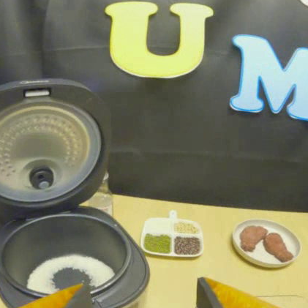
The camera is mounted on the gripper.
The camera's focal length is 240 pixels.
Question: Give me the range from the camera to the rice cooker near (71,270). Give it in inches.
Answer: 15.3

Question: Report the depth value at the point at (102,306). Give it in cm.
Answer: 24.3

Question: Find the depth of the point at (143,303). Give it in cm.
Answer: 32.0

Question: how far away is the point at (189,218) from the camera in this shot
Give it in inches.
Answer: 27.6

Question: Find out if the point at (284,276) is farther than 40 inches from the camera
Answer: no

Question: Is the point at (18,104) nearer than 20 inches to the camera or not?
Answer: yes

